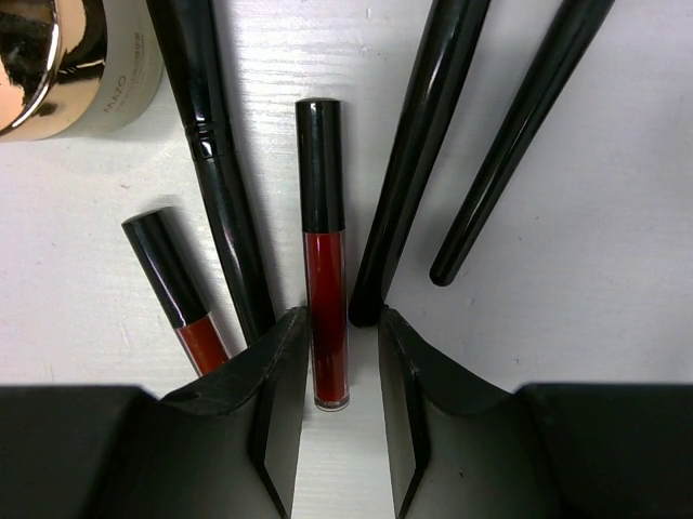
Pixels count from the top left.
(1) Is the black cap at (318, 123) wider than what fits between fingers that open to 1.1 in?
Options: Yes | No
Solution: No
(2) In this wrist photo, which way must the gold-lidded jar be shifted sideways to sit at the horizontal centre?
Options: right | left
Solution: right
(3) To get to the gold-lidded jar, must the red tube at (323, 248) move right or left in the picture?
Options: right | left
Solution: left
